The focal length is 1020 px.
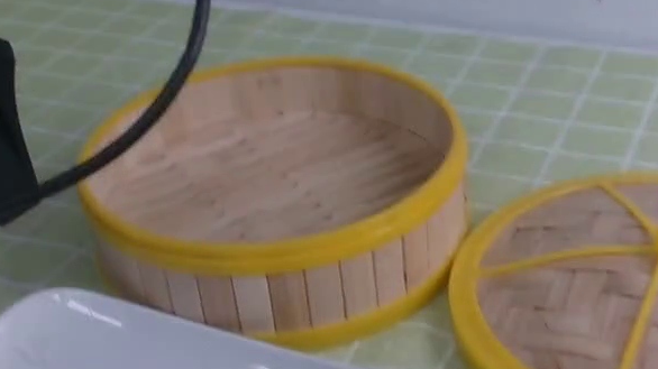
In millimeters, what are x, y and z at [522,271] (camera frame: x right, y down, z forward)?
(103, 47, 536)

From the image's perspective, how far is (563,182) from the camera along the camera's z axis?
0.62 meters

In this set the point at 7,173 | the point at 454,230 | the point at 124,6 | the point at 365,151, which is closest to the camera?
the point at 7,173

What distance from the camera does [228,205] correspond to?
606 mm

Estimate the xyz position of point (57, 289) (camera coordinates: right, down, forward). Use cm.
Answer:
(-14.3, 5.6, 53.9)

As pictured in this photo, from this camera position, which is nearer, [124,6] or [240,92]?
[240,92]

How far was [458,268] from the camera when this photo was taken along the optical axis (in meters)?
0.56

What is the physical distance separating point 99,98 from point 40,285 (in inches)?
9.83

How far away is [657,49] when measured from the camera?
820 millimetres

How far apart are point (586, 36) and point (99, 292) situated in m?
0.47

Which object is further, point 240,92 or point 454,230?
point 240,92

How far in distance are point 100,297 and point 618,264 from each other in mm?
269

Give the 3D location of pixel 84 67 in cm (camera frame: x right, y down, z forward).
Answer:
(-20.2, -9.6, 85.8)

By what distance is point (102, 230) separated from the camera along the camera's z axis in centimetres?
53.7

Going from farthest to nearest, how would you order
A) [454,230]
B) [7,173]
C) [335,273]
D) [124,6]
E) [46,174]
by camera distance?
[124,6] → [46,174] → [454,230] → [335,273] → [7,173]

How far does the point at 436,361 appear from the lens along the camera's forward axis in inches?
20.33

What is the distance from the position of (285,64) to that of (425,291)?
8.29 inches

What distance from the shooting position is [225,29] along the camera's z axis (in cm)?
92.1

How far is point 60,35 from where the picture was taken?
3.024 ft

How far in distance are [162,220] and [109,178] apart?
0.04m

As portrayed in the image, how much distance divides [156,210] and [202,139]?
79 mm

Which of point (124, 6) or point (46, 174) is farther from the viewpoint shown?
point (124, 6)

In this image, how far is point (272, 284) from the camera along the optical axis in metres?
0.50
